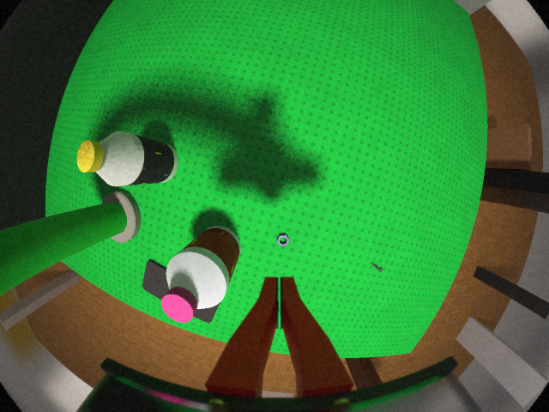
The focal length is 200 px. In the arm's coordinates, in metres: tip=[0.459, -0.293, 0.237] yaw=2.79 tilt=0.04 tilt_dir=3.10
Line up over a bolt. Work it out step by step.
Bolt: at (377, 267)
Spot straight below the gripper: (273, 224)
Gap right in the image ≈ 0.175 m
Gap up in the image ≈ -0.080 m
Image right, in the arm's axes = (cos(yaw), sin(yaw)) = (cos(2.79), sin(2.79)) = (-0.939, 0.344)
Image up, in the arm's axes = (-sin(yaw), cos(yaw)) = (-0.344, -0.939)
Move = gap right × image right + gap up × image up = 0.175 × (-0.939, 0.344) + (-0.080) × (-0.344, -0.939) = (-0.137, 0.135) m
Goal = tip + move = (0.459, -0.293) + (-0.137, 0.135) = (0.322, -0.158) m
Distance to move = √((-0.137)² + 0.135²) = 0.192 m
Lined up to begin with (within 0.02 m)? 0.192 ≥ 0.02, so no
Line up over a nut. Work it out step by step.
Nut: at (282, 243)
Spot straight below the gripper: (273, 224)
Gap right in the image ≈ 0.013 m
Gap up in the image ≈ -0.028 m
Image right, in the arm's axes = (cos(yaw), sin(yaw)) = (cos(2.79), sin(2.79)) = (-0.939, 0.344)
Image up, in the arm's axes = (-sin(yaw), cos(yaw)) = (-0.344, -0.939)
Move = gap right × image right + gap up × image up = 0.013 × (-0.939, 0.344) + (-0.028) × (-0.344, -0.939) = (-0.003, 0.031) m
Goal = tip + move = (0.459, -0.293) + (-0.003, 0.031) = (0.456, -0.262) m
Distance to move = √((-0.003)² + 0.031²) = 0.031 m
Lined up to begin with (within 0.02 m)? 0.031 ≥ 0.02, so no
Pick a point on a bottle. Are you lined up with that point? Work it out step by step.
Bottle: at (201, 273)
Spot straight below the gripper: (273, 224)
Gap right in the image ≈ -0.069 m
Gap up in the image ≈ -0.017 m
Image right, in the arm's axes = (cos(yaw), sin(yaw)) = (cos(2.79), sin(2.79)) = (-0.939, 0.344)
Image up, in the arm's axes = (-sin(yaw), cos(yaw)) = (-0.344, -0.939)
Move = gap right × image right + gap up × image up = -0.069 × (-0.939, 0.344) + (-0.017) × (-0.344, -0.939) = (0.071, -0.008) m
Goal = tip + move = (0.459, -0.293) + (0.071, -0.008) = (0.530, -0.301) m
Distance to move = √(0.071² + (-0.008)²) = 0.071 m
Lined up (within 0.02 m)? 0.071 ≥ 0.02, so no
